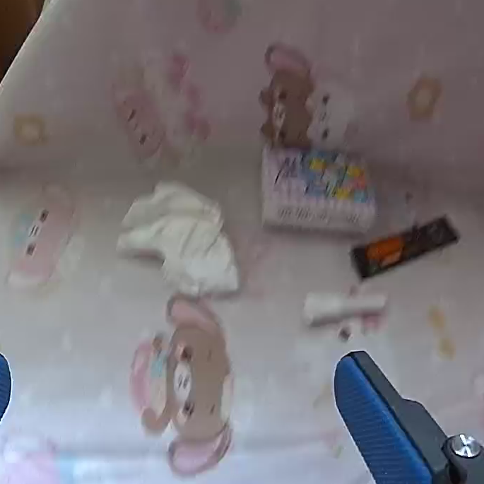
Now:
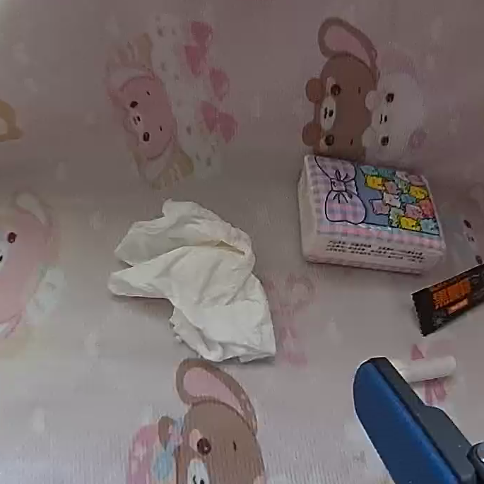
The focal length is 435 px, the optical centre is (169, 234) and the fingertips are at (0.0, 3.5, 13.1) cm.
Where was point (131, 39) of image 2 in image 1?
[128, 68]
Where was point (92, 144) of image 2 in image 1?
[102, 145]
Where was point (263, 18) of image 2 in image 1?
[223, 48]
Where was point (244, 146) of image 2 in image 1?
[217, 142]
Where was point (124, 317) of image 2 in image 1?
[129, 267]
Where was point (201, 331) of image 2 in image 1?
[184, 274]
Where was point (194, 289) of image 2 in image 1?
[178, 245]
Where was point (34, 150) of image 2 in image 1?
[59, 150]
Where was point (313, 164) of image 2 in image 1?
[269, 153]
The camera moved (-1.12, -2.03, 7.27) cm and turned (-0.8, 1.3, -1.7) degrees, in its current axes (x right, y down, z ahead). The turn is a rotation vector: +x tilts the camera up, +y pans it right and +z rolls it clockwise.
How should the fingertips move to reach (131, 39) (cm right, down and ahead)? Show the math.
In image 1: (128, 68)
Lens distortion: too large to triangulate
Depth ≈ 18.4 cm
Right of the camera ≈ -1.8 cm
Down from the camera ≈ -8.9 cm
From the fingertips = (right, down, depth) - fingertips = (-1.8, -8.9, 18.4) - (0.0, 3.5, 13.1) = (-1.8, -12.4, 5.3) cm
Between the fingers? no
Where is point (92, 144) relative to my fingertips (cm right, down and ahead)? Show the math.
In image 1: (102, 145)
Lens distortion: small
With the camera's turn undone = (102, 145) rotated by (0.8, -1.3, 1.7) degrees = (94, 136)
Parallax in y = 136 - 144 = -8 px, too small to triangulate
Depth ≈ 22.3 cm
Right of the camera ≈ -4.1 cm
Down from the camera ≈ -4.7 cm
From the fingertips = (right, down, depth) - fingertips = (-4.1, -4.7, 22.3) - (0.0, 3.5, 13.1) = (-4.1, -8.2, 9.2) cm
Between the fingers? no
